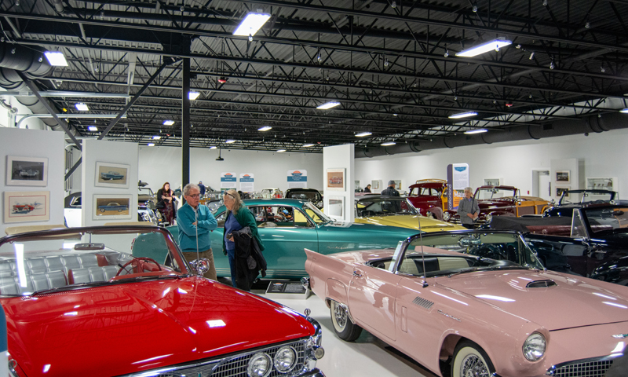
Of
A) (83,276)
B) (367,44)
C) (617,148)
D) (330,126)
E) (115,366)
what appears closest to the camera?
(115,366)

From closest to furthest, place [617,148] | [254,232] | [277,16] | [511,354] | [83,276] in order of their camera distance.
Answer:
[511,354] < [83,276] < [254,232] < [277,16] < [617,148]

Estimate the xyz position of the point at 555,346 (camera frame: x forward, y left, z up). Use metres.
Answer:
(2.31, -1.34, -0.88)

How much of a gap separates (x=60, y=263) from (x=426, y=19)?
8067 mm

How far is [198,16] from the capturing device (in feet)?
30.0

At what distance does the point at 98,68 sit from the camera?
13977 mm

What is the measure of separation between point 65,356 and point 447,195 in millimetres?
17281

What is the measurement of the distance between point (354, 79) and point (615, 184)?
1131 centimetres

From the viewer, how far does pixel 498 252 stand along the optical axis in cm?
404

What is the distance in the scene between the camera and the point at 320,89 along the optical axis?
18078 millimetres

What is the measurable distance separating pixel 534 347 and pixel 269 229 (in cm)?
475

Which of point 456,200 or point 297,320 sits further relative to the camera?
point 456,200

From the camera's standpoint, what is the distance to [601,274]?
439cm

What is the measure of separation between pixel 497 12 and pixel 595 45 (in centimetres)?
229

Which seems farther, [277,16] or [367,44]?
[367,44]

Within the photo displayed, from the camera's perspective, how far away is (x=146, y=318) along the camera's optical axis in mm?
2143

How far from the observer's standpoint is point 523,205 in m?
14.0

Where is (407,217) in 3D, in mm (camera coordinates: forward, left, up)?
(8977, -2026, -619)

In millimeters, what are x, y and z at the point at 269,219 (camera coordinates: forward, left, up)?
(7195, 768, -537)

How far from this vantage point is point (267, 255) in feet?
21.5

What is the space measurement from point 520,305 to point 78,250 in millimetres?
3138

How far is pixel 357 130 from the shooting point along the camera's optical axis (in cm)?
2703

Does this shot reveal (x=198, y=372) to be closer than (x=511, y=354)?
Yes
